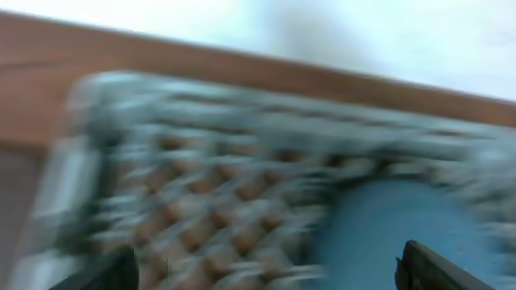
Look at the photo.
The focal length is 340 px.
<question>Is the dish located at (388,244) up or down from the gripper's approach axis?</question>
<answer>down</answer>
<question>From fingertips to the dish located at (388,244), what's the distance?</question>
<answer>~241 mm</answer>
